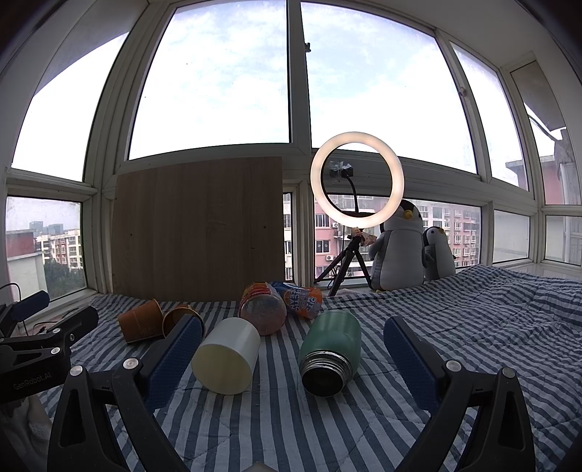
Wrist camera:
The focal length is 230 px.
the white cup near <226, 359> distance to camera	21 centimeters
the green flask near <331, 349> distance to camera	22 centimeters
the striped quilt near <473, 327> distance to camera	30 centimeters
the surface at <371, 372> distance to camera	25 centimeters
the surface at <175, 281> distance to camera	56 centimeters
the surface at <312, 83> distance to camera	68 centimeters
